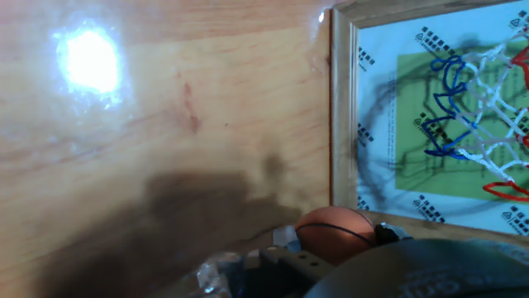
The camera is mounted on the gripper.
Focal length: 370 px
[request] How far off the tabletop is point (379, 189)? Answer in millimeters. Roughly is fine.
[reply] 51
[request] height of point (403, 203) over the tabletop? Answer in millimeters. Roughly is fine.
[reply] 75
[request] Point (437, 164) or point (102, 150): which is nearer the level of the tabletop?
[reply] point (102, 150)
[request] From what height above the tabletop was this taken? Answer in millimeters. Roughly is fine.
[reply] 388
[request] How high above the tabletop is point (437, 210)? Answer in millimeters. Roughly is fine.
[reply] 105
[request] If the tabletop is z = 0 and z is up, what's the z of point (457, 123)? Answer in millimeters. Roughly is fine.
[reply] 124
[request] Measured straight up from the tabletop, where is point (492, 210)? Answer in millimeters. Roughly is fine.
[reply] 148
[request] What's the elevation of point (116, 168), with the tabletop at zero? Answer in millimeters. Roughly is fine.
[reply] 0
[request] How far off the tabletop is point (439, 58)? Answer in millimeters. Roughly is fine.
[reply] 107
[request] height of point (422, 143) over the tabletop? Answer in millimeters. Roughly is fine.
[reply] 94
